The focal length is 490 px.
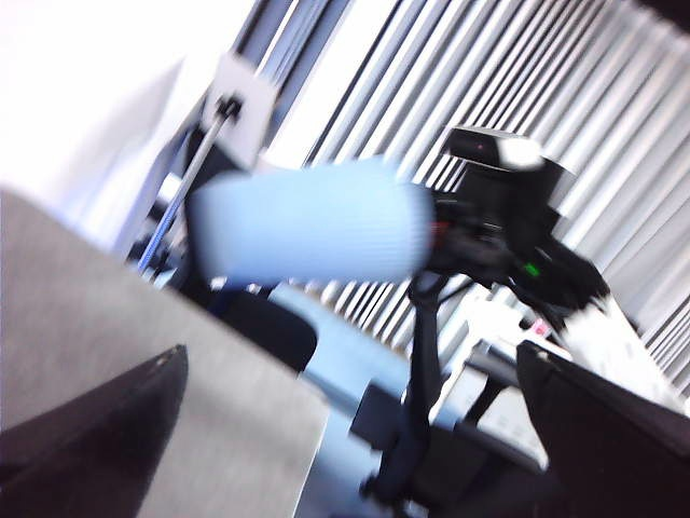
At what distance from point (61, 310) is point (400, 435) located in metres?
1.230

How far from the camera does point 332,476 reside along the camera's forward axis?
2.021 meters

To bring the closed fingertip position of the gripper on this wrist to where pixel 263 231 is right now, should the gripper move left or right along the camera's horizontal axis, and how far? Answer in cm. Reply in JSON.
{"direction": "left", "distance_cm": 5.5}

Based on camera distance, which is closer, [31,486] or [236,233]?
[31,486]

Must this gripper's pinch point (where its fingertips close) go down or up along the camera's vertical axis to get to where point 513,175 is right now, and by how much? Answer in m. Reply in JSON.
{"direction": "up", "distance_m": 0.095}

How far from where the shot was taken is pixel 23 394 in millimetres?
589

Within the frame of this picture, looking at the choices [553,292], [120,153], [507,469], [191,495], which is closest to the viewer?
[553,292]

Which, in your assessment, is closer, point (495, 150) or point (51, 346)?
point (495, 150)

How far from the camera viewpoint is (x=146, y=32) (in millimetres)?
1031

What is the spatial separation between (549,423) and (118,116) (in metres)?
1.193

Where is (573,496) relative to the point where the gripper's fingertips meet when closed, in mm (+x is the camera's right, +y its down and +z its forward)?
(48, 25, -26)

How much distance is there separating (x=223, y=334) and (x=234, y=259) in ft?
2.280

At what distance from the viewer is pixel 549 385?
0.114 meters

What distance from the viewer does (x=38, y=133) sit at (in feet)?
3.044

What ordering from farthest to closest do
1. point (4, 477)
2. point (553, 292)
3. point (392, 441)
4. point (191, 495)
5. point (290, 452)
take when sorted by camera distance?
1. point (392, 441)
2. point (290, 452)
3. point (191, 495)
4. point (553, 292)
5. point (4, 477)

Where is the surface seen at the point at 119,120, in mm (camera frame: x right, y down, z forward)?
(-529, -316, 1113)

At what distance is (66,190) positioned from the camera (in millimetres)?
1093

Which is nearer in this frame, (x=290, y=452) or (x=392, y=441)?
(x=290, y=452)

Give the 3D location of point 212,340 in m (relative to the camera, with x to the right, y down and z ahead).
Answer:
(-0.262, 0.151, 0.917)

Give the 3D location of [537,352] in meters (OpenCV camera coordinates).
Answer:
(0.046, 0.023, 0.122)

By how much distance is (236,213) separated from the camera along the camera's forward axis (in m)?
0.303

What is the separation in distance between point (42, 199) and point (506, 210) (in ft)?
3.322

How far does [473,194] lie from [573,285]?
0.117 metres

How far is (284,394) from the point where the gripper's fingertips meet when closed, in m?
0.802

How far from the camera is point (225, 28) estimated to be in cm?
145.2

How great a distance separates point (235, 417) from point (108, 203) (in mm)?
784

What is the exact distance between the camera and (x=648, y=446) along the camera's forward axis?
0.084 meters
